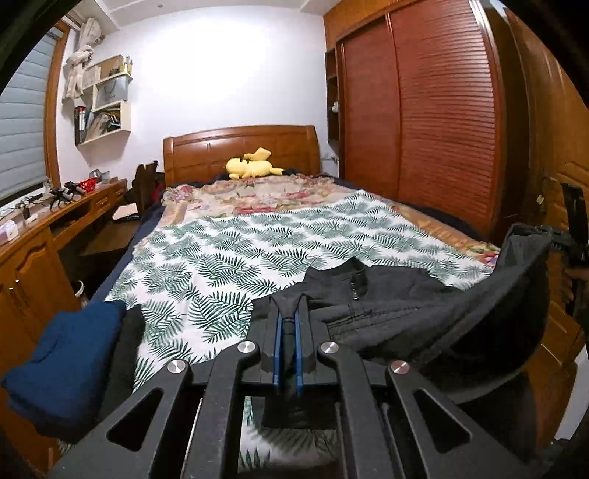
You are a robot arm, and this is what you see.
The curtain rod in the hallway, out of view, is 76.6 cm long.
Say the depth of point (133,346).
33.8 cm from the camera.
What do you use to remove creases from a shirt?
An iron or steamer
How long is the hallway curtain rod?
The hallway curtain rod is 76.6 cm long.
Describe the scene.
A gripper holds up part of a dark garment in a bedroom, with the rest of it draped over a bed with leaf-patterned bedding. A wooden desk and wall shelves are on the left, and a tall wooden wardrobe with slatted doors stands on the right. The walls are white, and there is a window with a blind on the left.
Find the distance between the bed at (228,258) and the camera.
About 71.1 cm from the camera.
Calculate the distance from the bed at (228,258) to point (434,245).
It's about 72.4 cm.
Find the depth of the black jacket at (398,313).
That's 12.7 cm.
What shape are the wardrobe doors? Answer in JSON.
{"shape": "rectangular"}
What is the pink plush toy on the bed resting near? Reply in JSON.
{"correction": "the plush toy is yellow, not pink", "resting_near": "the wooden headboard"}
